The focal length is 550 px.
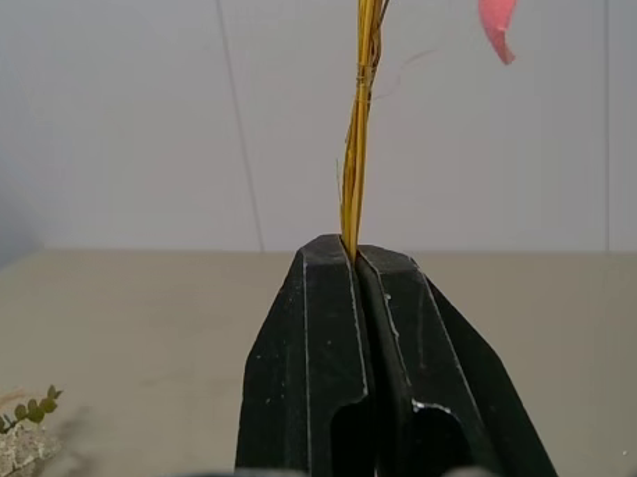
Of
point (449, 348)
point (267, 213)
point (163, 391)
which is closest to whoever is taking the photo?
point (449, 348)

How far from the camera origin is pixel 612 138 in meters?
0.530

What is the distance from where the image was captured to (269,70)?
2.104 ft

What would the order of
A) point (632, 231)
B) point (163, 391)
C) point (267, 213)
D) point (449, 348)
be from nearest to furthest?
point (449, 348) < point (163, 391) < point (632, 231) < point (267, 213)

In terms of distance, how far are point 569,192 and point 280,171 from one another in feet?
1.077

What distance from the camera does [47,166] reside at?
0.811m

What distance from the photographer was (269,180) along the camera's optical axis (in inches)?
27.15

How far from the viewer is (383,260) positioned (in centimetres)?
8.3

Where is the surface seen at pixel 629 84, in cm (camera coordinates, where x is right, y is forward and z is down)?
(29.1, 50.9, -14.5)

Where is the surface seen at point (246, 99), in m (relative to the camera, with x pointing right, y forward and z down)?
(-0.088, 0.665, -0.171)

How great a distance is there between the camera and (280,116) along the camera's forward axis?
657mm

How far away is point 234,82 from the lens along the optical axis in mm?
664

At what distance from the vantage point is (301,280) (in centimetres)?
7.7

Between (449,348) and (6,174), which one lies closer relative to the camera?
(449,348)

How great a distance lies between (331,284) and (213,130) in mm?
651

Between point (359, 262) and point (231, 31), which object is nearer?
point (359, 262)

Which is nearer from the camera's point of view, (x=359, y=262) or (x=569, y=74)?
(x=359, y=262)

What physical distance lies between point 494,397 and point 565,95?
0.541 metres

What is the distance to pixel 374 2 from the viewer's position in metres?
0.085

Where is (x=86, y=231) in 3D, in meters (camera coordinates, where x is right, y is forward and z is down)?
(-0.353, 0.827, -0.011)

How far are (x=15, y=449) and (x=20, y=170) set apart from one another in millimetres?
628

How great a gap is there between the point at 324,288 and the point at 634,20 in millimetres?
544

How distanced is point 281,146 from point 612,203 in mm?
368
